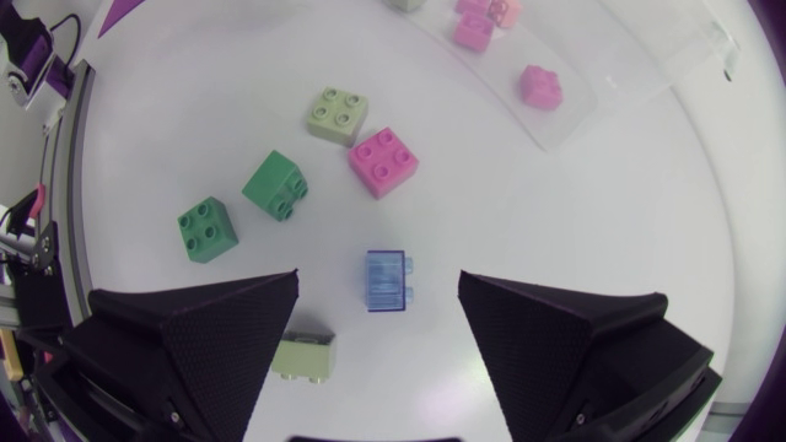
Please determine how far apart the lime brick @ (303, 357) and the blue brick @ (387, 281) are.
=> around 5.9 centimetres
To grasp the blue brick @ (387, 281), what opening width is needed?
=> around 2.1 centimetres
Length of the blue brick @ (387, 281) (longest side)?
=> around 3.1 centimetres
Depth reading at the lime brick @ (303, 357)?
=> around 12.3 centimetres
